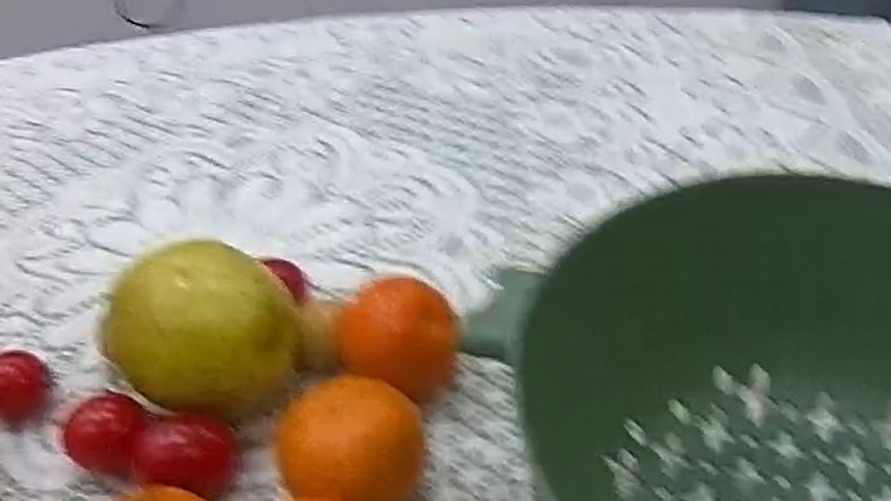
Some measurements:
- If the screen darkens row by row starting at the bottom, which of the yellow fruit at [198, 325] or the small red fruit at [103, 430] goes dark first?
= the small red fruit
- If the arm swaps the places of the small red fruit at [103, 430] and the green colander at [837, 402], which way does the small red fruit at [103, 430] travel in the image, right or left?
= right
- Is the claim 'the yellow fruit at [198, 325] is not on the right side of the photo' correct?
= yes
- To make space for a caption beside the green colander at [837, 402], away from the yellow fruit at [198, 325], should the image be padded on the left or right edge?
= right
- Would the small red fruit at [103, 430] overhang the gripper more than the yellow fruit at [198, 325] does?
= no
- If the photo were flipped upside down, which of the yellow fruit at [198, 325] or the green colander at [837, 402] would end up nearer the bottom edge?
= the yellow fruit
